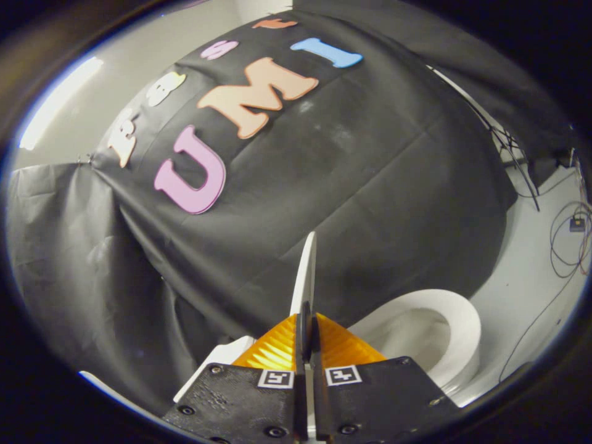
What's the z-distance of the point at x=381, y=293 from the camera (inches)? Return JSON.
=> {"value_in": 21.7}
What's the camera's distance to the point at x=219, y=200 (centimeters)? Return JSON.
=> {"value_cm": 62.3}
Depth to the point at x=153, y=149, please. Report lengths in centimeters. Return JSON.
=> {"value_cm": 66.5}
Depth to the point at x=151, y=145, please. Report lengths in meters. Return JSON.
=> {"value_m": 0.664}
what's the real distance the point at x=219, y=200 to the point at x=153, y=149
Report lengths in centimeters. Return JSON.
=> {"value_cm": 49.5}
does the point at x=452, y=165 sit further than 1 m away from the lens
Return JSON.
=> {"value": false}
